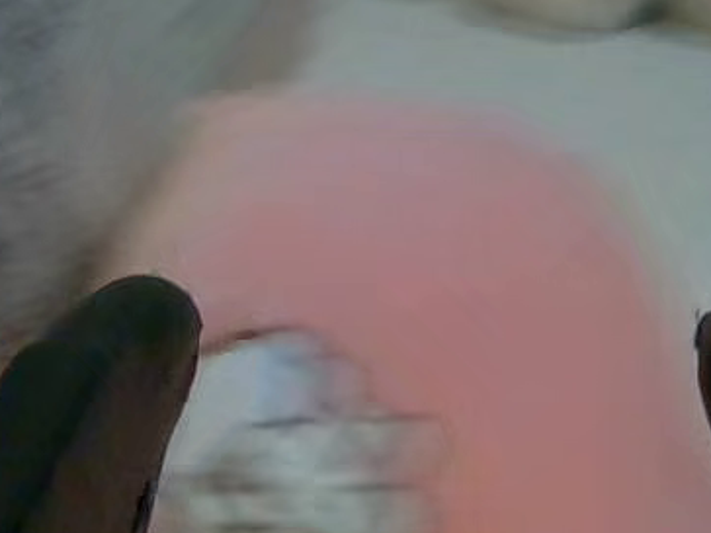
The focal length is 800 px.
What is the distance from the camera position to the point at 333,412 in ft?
0.723

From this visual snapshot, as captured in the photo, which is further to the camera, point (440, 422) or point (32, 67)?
point (32, 67)

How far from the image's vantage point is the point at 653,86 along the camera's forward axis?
34.41 inches

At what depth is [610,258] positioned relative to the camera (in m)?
0.329

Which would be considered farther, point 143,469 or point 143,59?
point 143,59

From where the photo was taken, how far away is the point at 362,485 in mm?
207

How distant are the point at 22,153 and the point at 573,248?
0.215 metres

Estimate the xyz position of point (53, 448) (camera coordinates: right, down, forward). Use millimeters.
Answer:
(-24, 15, 66)

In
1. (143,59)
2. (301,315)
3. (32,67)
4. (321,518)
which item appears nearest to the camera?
(321,518)

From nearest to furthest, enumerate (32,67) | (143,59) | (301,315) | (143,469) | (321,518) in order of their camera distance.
(143,469), (321,518), (301,315), (32,67), (143,59)

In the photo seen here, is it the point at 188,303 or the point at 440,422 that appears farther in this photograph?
the point at 440,422

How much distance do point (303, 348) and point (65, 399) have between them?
165 mm

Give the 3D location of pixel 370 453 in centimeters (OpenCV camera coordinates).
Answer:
(0.4, 5.0, 21.4)

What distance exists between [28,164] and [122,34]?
14.3cm

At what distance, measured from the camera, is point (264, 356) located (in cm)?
22.9

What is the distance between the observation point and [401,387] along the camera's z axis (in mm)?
233

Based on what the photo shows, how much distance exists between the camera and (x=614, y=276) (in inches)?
12.52

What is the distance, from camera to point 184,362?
0.332 ft

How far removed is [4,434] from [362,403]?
0.537ft

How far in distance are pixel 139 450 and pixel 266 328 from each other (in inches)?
6.13

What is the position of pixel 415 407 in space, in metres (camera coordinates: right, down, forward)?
(0.018, 0.040, 0.229)

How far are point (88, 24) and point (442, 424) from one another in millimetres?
264

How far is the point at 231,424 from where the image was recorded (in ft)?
0.687
